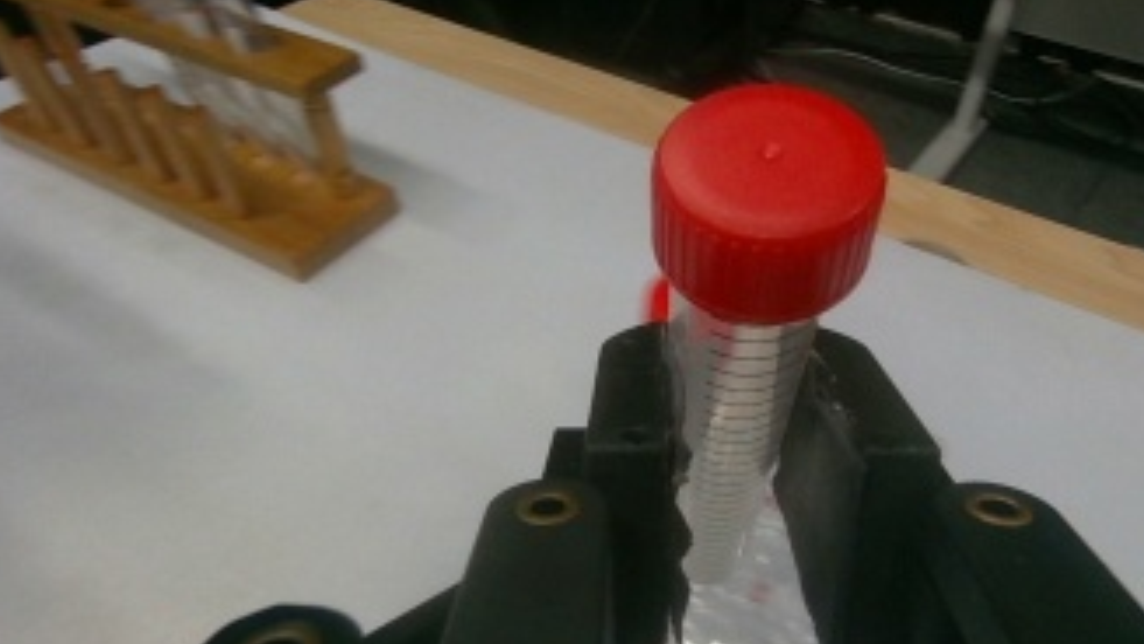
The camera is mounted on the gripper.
To centre the red cap at (x=771, y=159) in the photo, should the red cap at (x=771, y=159) be slid left or right, as seen from the camera? left
To set a cup down as far from the wooden rack at (x=281, y=201) as possible, which side of the image should it go on, right or left? right
